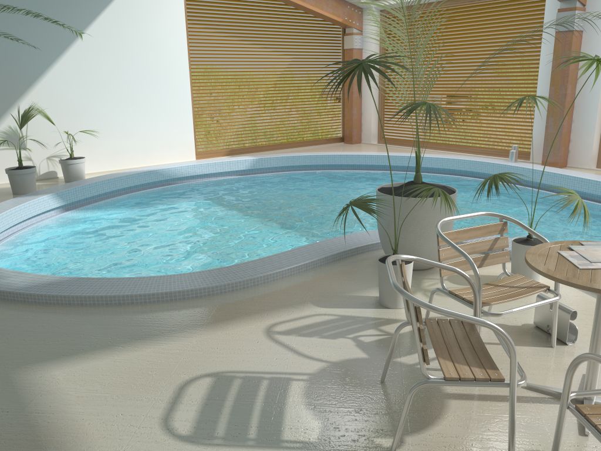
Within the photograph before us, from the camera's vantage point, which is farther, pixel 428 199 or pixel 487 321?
pixel 428 199

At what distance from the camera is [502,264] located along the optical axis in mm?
3258

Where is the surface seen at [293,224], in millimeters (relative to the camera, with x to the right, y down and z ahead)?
(-95, -11, 6710)

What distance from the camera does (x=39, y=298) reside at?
3803mm

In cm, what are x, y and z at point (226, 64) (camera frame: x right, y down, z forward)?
(-155, -337, 1094)

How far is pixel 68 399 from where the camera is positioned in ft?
8.71

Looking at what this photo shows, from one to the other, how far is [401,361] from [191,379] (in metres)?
1.17

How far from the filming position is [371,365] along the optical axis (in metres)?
2.91

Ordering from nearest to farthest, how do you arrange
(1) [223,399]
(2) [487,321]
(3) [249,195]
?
(2) [487,321] < (1) [223,399] < (3) [249,195]

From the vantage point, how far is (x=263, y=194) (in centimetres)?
853

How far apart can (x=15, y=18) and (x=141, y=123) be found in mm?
2504

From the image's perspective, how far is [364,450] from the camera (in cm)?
225

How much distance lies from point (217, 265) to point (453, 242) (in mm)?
2978

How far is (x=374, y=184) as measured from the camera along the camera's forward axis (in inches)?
358

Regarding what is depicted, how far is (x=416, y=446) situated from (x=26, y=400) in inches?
76.4

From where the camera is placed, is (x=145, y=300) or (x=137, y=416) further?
(x=145, y=300)

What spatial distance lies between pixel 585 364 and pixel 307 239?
357 centimetres

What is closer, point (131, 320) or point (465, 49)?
point (131, 320)

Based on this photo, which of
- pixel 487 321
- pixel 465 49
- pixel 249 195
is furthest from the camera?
pixel 465 49

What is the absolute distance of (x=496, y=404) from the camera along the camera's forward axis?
2544 millimetres

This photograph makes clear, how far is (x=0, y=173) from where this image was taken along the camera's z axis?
8337mm

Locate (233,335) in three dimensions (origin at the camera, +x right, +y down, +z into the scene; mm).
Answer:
(-421, 692, 3291)

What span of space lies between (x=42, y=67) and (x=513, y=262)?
308 inches
